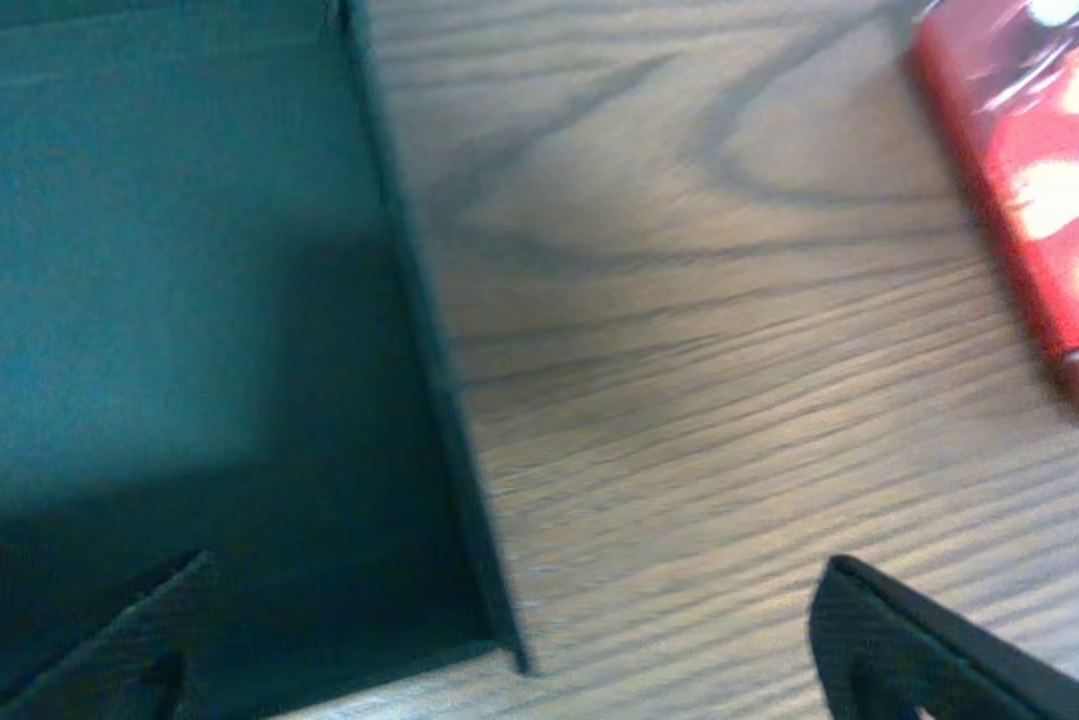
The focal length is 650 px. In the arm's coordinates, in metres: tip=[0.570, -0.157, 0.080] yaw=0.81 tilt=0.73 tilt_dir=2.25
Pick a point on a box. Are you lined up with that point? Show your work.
Box: pixel (288, 499)
Going straight down, the gripper lands at: (472, 566)
Gap right in the image ≈ -0.049 m
Gap up in the image ≈ 0.017 m
Image right, in the arm's axes = (cos(yaw), sin(yaw)) = (cos(0.81), sin(0.81)) = (0.689, 0.724)
Image up, in the arm's axes = (-sin(yaw), cos(yaw)) = (-0.724, 0.689)
Move = gap right × image right + gap up × image up = -0.049 × (0.689, 0.724) + 0.017 × (-0.724, 0.689) = (-0.046, -0.024) m
Target = tip + move = (0.570, -0.157) + (-0.046, -0.024) = (0.524, -0.181) m
Distance to move = √((-0.046)² + (-0.024)²) = 0.052 m
Lined up (within 0.02 m)? 0.052 ≥ 0.02, so no
